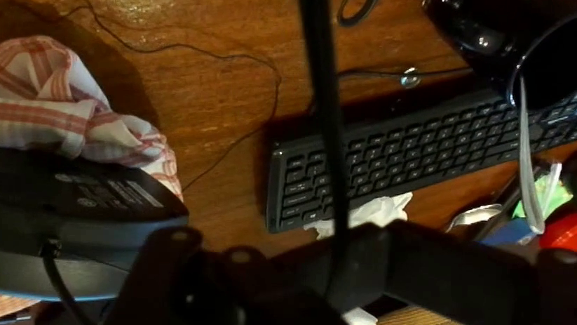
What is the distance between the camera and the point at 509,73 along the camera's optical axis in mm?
345

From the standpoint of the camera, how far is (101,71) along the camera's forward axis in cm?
33.3

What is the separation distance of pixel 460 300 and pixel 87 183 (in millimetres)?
206

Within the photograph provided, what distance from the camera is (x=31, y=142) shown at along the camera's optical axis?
279mm

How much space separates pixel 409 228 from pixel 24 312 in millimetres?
444

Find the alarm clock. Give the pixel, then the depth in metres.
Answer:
(34,220), 0.228 metres

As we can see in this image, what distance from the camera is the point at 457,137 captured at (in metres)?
0.505

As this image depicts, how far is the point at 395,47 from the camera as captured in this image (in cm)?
41.9

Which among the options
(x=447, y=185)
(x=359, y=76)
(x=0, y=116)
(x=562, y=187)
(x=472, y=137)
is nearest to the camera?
(x=0, y=116)

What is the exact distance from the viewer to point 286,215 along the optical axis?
1.604 ft

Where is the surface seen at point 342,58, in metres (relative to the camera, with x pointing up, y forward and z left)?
(0.081, 0.405, -0.042)

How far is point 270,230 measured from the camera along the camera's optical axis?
50.5 centimetres

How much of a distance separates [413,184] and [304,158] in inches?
6.64

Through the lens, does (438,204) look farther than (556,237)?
No

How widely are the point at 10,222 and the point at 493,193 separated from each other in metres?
0.590

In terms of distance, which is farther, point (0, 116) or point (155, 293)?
point (0, 116)

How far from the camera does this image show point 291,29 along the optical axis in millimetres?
368

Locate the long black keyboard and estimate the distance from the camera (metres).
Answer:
(446, 143), 0.503 metres

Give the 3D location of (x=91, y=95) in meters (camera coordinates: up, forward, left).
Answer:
(0.042, 0.320, 0.123)
